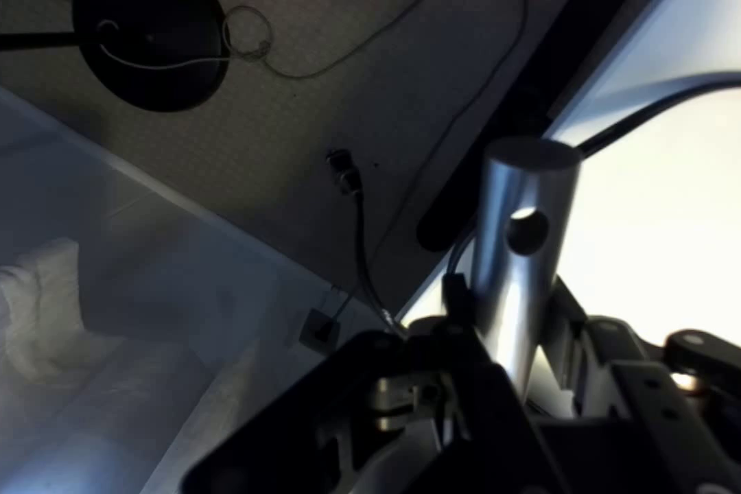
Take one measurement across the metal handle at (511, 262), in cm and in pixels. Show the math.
Actual size ~ 2.4 cm
Endpoints: (472, 253), (555, 272)
Apparent size = sqrt((555 - 472)**2 + (272 - 253)**2) = 85 px
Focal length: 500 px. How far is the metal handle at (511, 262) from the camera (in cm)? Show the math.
Depth = focal length * actual size / apparent size = 500 * 2.4 / 85 = 14.1 cm
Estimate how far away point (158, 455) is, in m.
0.433
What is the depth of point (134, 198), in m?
0.997
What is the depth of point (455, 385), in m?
0.098
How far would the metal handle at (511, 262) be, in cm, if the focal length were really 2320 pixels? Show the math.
Depth = focal length * actual size / apparent size = 2320 * 2.4 / 85 = 65.5 cm
